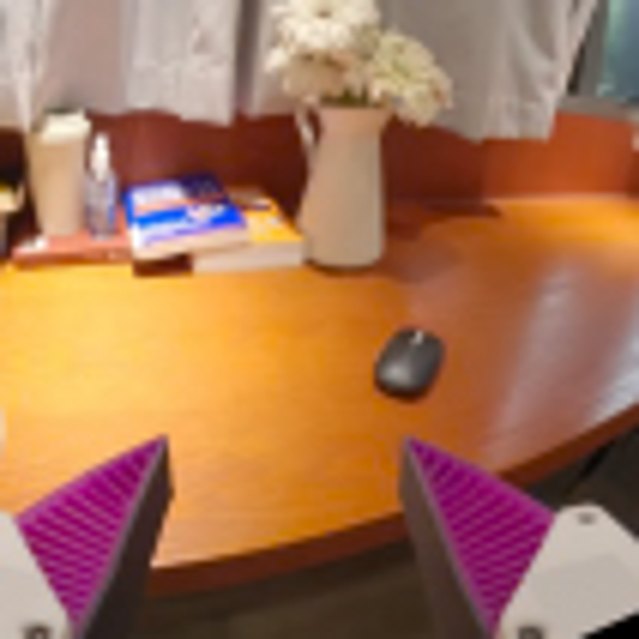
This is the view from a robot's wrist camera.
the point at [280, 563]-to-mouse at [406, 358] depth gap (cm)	14.9
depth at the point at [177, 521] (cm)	35.0
